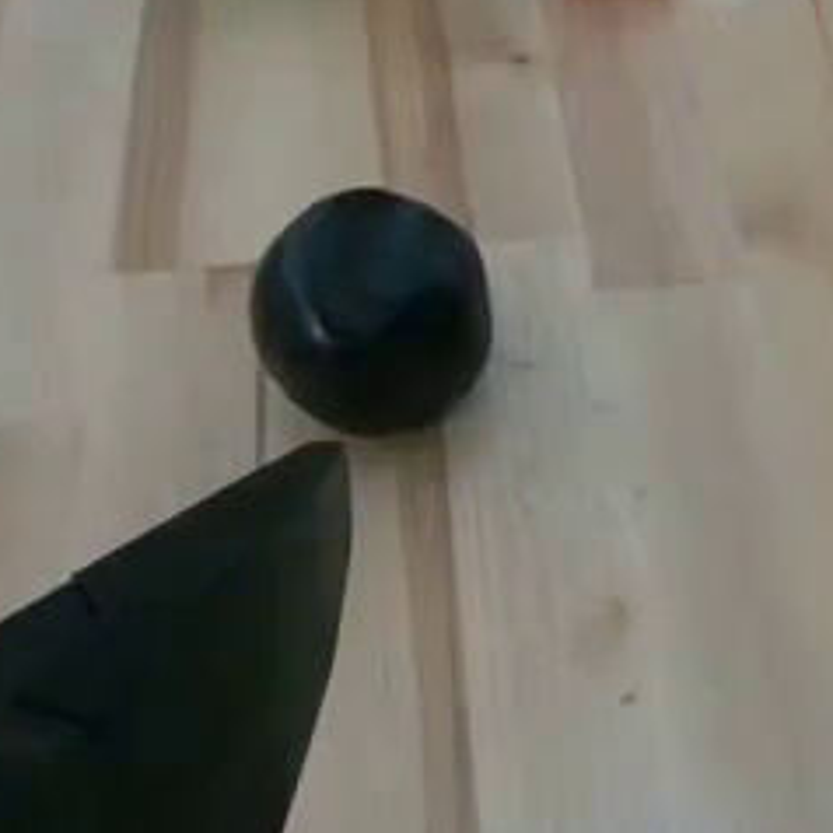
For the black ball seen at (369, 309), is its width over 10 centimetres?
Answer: No.
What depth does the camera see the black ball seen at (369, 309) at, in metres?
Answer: 0.248
